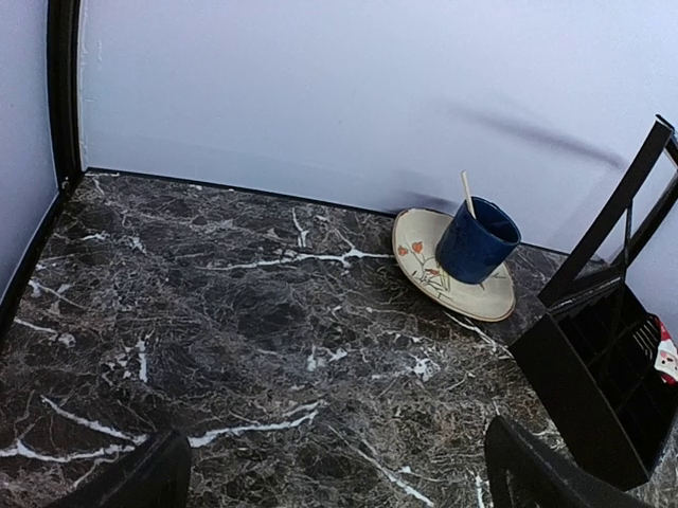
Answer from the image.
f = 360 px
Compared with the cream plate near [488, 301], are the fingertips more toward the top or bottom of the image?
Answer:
Bottom.
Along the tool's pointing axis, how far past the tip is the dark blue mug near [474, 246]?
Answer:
32.7 cm.
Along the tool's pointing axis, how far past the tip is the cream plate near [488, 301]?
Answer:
32.5 cm.
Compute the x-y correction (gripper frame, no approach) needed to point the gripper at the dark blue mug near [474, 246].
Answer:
Right: 17.3 cm; down: 7.5 cm.
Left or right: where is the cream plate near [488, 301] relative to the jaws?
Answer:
Right.
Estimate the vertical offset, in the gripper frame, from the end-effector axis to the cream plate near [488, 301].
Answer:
Down: 15.3 cm.
